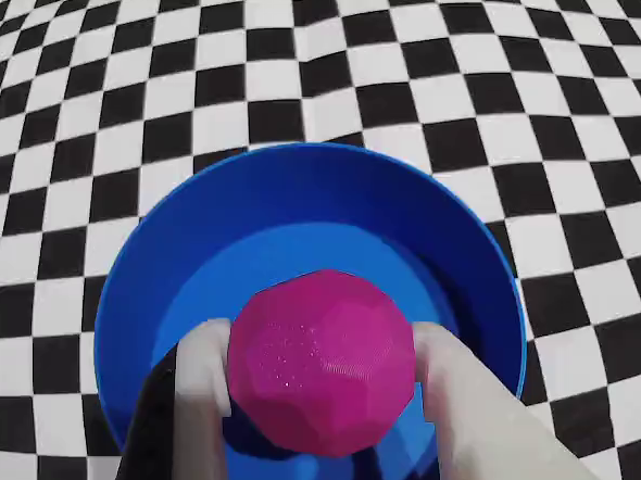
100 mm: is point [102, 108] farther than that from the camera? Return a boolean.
true
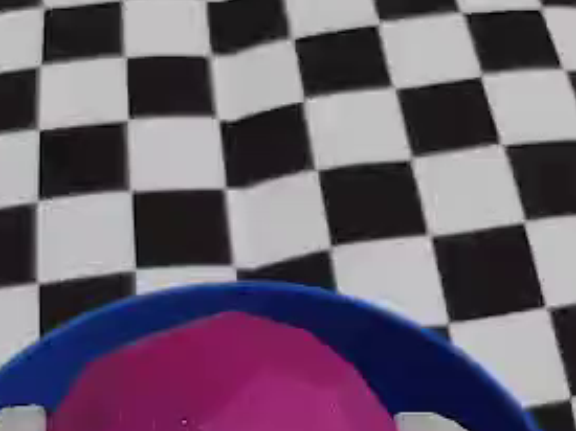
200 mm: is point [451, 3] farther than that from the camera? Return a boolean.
true
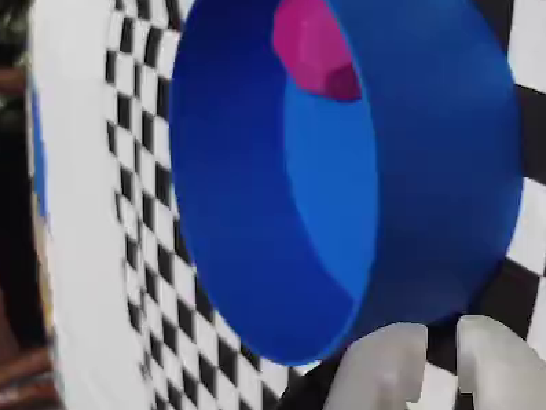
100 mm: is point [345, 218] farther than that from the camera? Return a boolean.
true
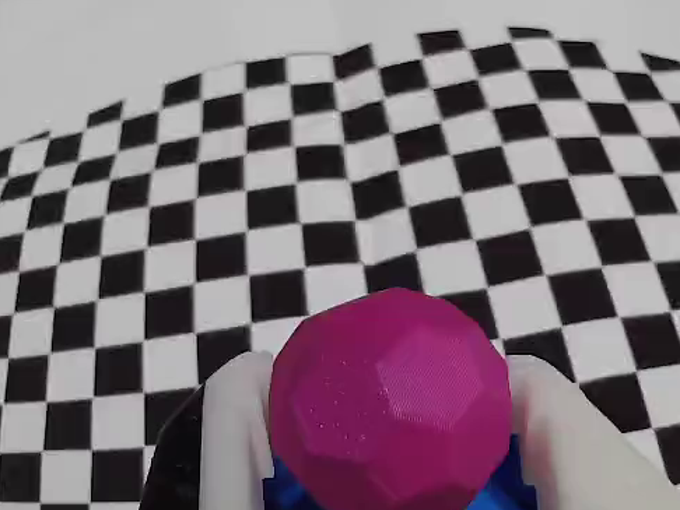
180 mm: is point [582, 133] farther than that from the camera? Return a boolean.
true
